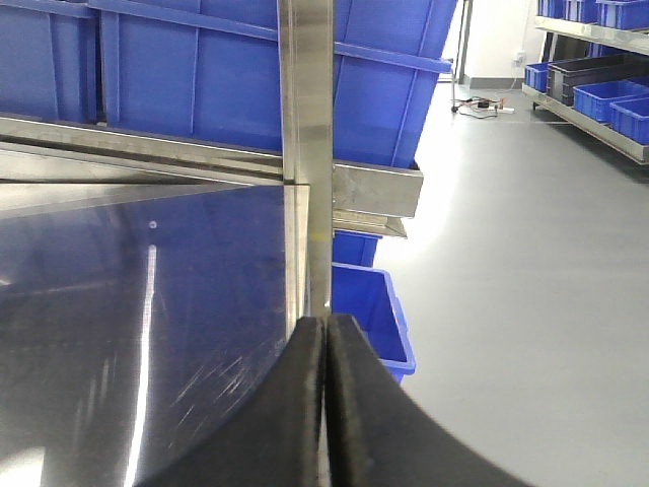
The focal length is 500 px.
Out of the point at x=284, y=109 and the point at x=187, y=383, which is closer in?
point at x=187, y=383
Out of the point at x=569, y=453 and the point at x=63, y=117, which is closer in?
point at x=63, y=117
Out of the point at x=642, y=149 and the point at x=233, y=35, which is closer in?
point at x=233, y=35
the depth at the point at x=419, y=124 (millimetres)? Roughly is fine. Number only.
716
